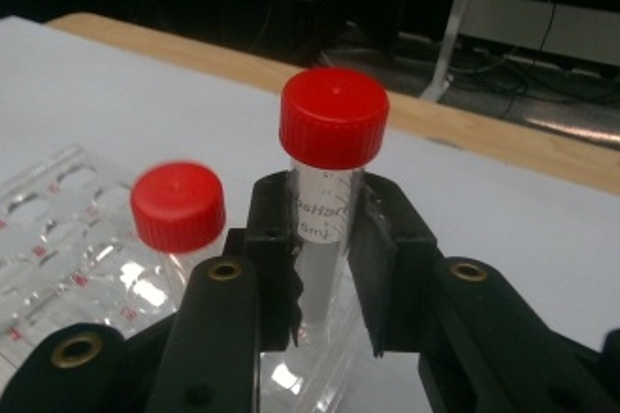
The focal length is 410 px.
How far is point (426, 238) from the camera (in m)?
0.07
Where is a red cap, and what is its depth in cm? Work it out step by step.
Location: (334, 106)
Edge pixels: (282, 115), (386, 121)
Size in pixels = sqrt((386 - 282)^2 + (121 - 115)^2) = 104 px
True size ≈ 1.6 cm
Distance from the camera = focal length * true size / size in pixels = 410 * 1.6 / 104 = 6.3 cm
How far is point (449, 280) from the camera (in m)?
0.07
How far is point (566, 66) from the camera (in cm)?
178.0
